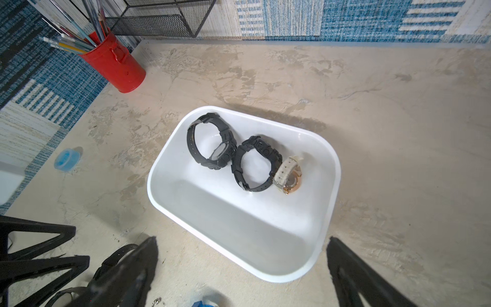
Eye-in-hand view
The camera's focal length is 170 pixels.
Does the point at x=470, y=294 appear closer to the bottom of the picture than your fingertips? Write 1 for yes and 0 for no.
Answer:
1
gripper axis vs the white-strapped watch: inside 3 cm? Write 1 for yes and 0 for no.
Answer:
0
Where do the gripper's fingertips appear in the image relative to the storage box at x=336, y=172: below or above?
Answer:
below
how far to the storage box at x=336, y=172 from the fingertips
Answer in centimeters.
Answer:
14.4
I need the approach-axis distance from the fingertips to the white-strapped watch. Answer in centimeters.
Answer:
12.0
